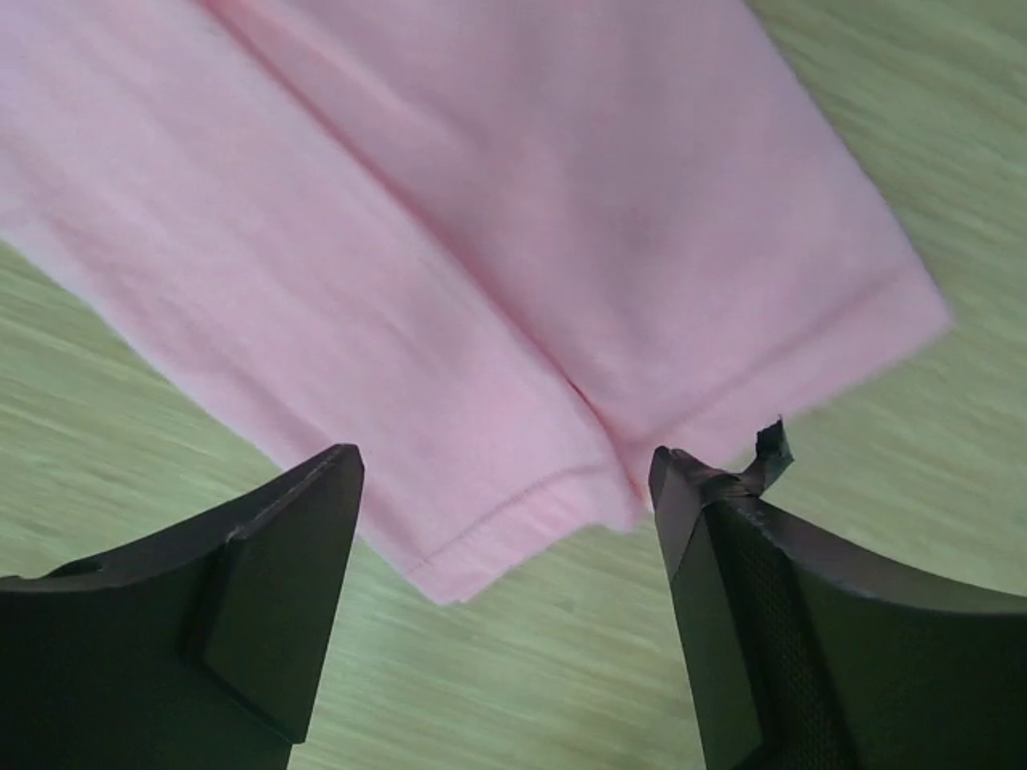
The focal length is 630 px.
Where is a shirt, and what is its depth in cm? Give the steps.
Location: (482, 241)
Edges: (85, 301), (944, 301)
Apparent size = 944 - 85 = 859 px
Actual size: about 29.1 cm
Depth = focal length * actual size / apparent size = 630 * 29.1 / 859 = 21.3 cm
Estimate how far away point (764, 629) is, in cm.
8.7
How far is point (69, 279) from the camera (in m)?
0.22
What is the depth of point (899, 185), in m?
0.18
